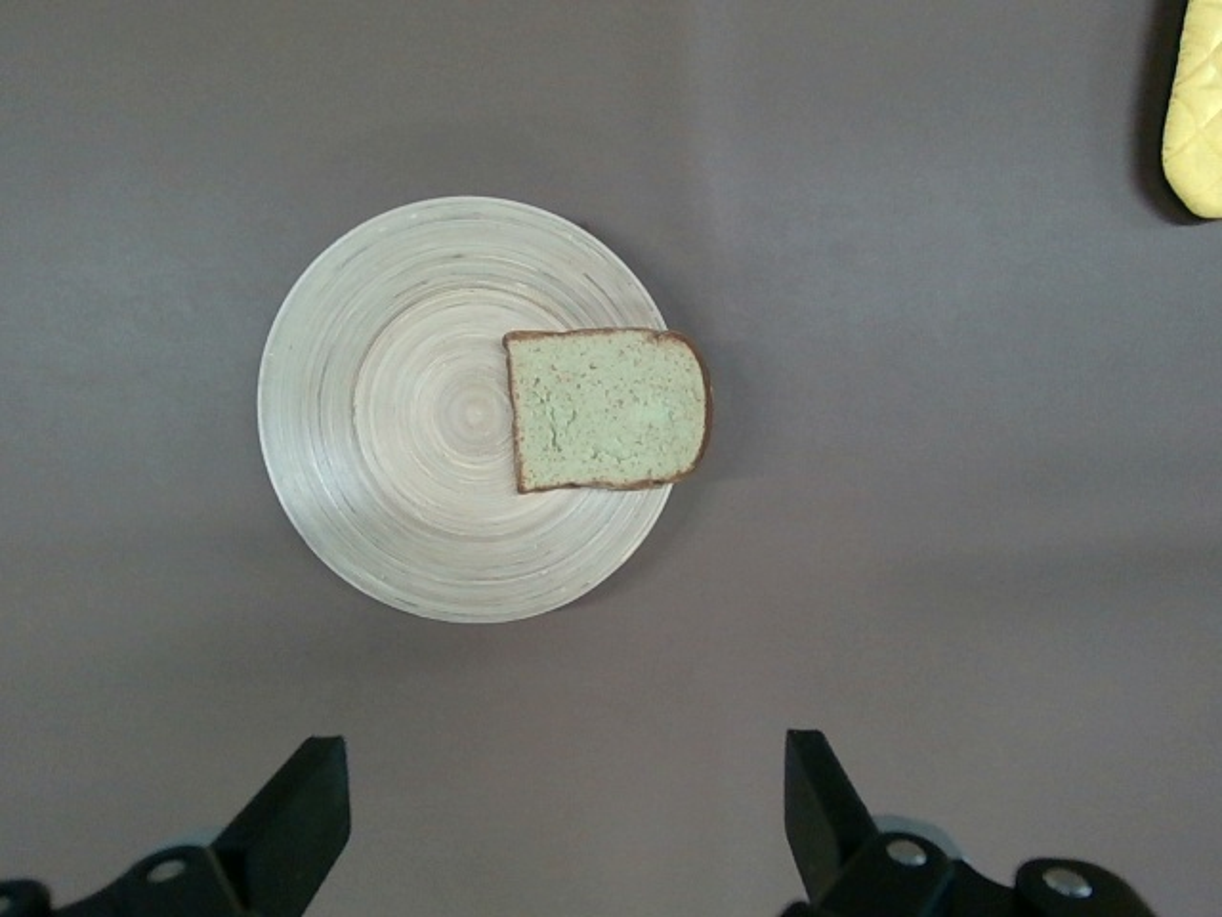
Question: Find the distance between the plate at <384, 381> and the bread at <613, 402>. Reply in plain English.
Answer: That's roughly 176 millimetres.

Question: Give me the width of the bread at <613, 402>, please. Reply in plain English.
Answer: Looks like 142 millimetres.

